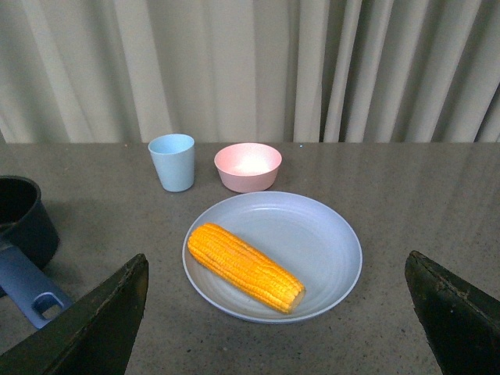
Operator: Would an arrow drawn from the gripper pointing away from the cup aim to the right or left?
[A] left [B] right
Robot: B
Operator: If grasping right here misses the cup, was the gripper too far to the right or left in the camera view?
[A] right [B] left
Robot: A
